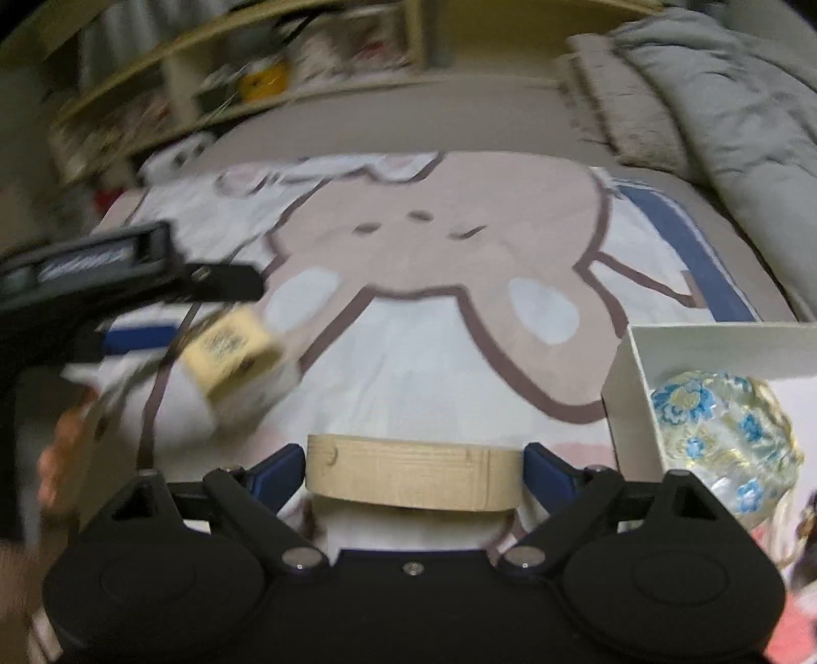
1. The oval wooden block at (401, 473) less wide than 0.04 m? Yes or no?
Yes
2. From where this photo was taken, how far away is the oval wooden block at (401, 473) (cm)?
12 cm
